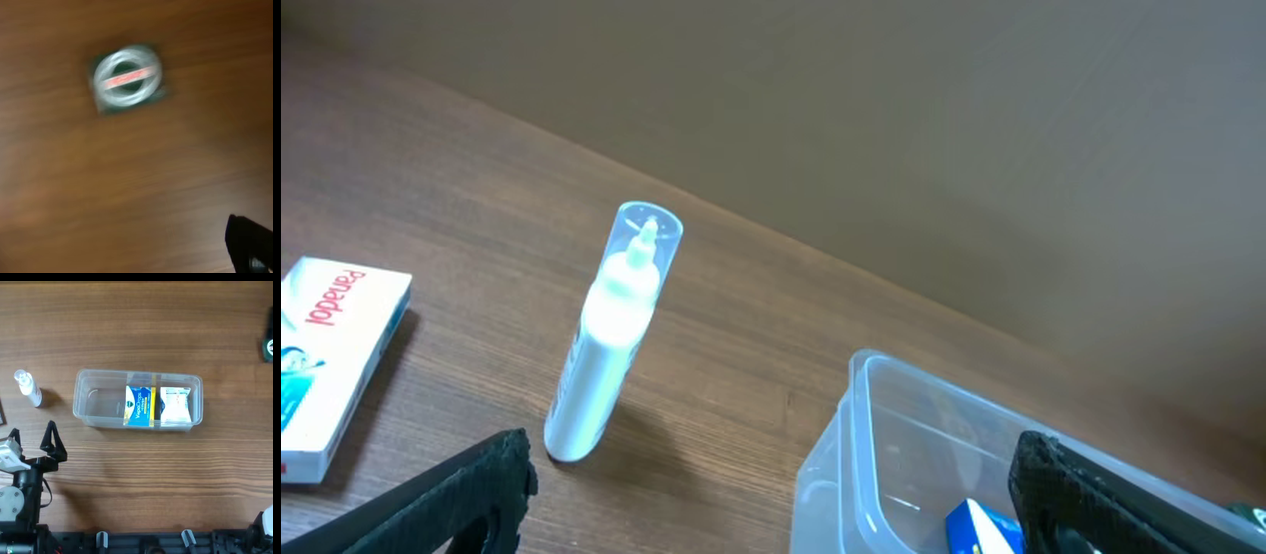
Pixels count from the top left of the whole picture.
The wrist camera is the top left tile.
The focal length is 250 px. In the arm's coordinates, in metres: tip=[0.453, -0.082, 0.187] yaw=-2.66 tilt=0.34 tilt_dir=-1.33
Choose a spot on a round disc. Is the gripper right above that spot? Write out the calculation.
Round disc: pixel (128, 77)
Going straight down, the gripper lands at: (101, 148)
Offset right in the picture ≈ 0.027 m
Offset up in the picture ≈ 0.078 m
Picture right, in the arm's axes = (cos(yaw), sin(yaw)) = (cos(-2.66), sin(-2.66)) = (-0.886, -0.463)
Picture up, in the arm's axes = (-sin(yaw), cos(yaw)) = (0.463, -0.886)
Move = offset right · picture right + offset up · picture up = 0.027 · (-0.886, -0.463) + 0.078 · (0.463, -0.886) = (0.012, -0.082) m
Target = tip + move = (0.453, -0.082) + (0.012, -0.082) = (0.465, -0.164) m
Length of the move = √(0.012² + (-0.082)²) = 0.083 m
Lined up (within 0.02 m)? 0.083 ≥ 0.02, so no
